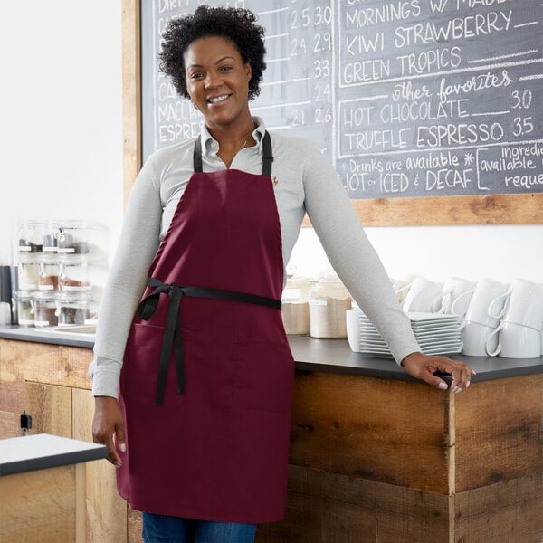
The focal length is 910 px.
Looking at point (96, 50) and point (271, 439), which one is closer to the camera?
point (271, 439)

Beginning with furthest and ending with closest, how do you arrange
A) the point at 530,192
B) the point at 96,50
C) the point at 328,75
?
the point at 96,50, the point at 328,75, the point at 530,192

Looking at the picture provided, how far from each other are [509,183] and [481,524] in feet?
3.34

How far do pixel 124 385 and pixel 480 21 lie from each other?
149 cm

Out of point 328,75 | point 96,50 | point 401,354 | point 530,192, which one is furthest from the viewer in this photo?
point 96,50

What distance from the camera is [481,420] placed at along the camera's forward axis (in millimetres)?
2066

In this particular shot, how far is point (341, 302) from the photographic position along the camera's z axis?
9.05 feet

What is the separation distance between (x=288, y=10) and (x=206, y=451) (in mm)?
1759

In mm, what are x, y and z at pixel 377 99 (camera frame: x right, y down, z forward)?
(342, -554, 2938)

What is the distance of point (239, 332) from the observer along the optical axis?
2.05 meters

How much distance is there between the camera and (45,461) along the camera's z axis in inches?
52.7

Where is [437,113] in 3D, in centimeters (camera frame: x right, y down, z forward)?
(51, -48, 279)

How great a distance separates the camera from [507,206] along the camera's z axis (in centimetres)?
263

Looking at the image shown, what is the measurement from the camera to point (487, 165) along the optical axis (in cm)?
268

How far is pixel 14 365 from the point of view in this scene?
10.7 feet

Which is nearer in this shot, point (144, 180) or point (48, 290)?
point (144, 180)

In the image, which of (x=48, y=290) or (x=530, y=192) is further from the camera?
(x=48, y=290)

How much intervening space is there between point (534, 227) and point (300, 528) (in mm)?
1062

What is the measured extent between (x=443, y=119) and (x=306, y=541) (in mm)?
1306

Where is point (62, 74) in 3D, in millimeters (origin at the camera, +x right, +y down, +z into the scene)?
(-910, -858, 3986)

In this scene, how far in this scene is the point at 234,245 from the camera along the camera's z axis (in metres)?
2.05

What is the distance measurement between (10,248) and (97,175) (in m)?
0.60

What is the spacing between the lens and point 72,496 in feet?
4.59
